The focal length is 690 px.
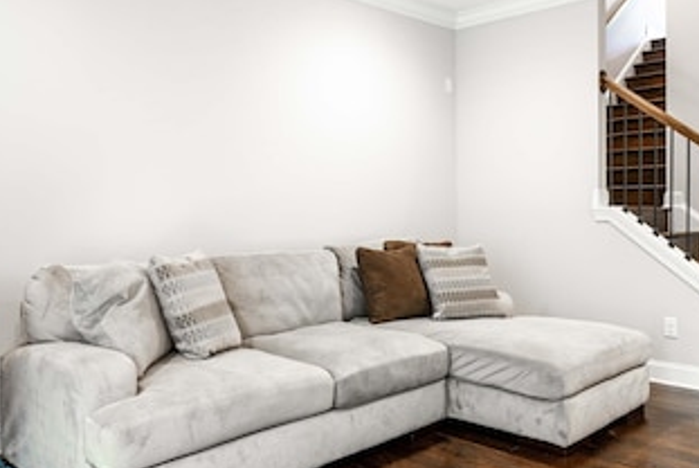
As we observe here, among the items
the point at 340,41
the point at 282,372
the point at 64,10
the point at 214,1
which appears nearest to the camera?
the point at 282,372

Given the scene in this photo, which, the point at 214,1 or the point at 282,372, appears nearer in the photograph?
the point at 282,372

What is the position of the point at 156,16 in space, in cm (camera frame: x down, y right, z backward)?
(-112, -100, -356)

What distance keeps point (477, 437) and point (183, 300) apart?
5.11 ft

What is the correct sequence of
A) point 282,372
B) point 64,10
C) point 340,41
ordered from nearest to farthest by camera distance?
point 282,372
point 64,10
point 340,41

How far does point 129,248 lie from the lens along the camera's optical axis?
3435 mm

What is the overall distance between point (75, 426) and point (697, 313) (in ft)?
11.6

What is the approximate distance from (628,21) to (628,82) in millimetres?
685

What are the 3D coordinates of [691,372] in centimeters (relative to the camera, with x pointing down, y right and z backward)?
(83, 205, -422)

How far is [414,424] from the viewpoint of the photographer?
3.25m

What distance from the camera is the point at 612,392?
11.0 ft

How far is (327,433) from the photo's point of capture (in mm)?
2808

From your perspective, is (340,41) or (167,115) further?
(340,41)

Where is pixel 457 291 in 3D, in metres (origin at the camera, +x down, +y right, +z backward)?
(0.33, 0.61, -3.95)

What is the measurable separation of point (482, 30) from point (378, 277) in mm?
2311

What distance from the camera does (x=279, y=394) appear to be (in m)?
2.61

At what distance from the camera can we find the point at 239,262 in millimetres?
3554

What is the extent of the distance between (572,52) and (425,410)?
272 centimetres

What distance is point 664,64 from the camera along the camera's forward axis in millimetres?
5886

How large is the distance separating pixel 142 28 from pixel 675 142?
4.04 metres

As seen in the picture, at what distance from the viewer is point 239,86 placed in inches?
156

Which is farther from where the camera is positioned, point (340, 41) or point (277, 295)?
point (340, 41)

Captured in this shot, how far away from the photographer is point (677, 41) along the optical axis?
217 inches
